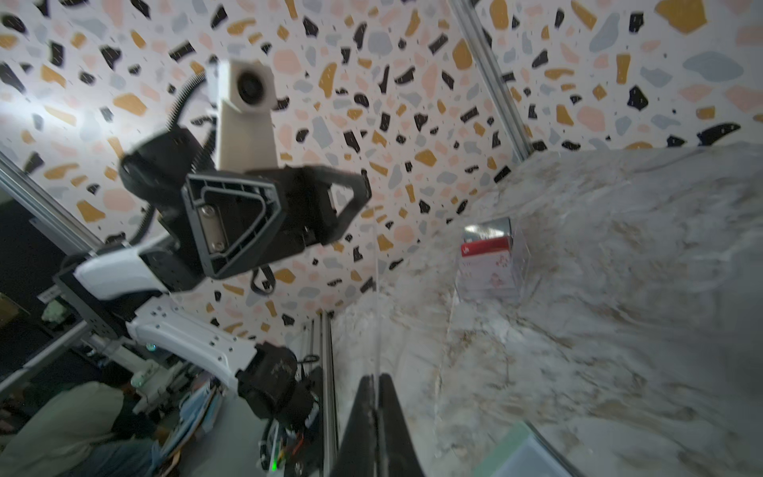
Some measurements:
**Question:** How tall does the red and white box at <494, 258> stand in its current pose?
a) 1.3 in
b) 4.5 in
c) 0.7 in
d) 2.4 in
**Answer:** d)

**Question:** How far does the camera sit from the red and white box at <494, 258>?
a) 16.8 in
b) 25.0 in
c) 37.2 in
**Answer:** a)

